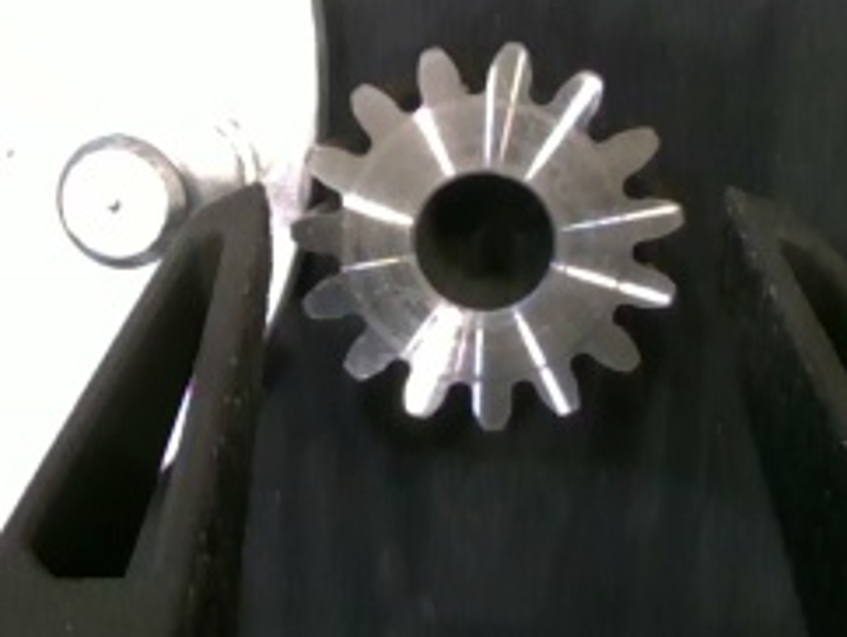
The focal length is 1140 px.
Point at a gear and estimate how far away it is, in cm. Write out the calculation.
Pixel: (488, 299)
Edges: (462, 384), (525, 54)
Apparent size = √((525 − 462)² + (384 − 54)²) = 336 px
Physical size ≈ 3.6 cm
Depth = focal length × physical size / apparent size = 1140 × 3.6 / 336 = 12.2 cm
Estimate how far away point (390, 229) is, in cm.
12.1
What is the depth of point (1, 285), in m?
0.15
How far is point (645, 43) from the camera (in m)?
0.14
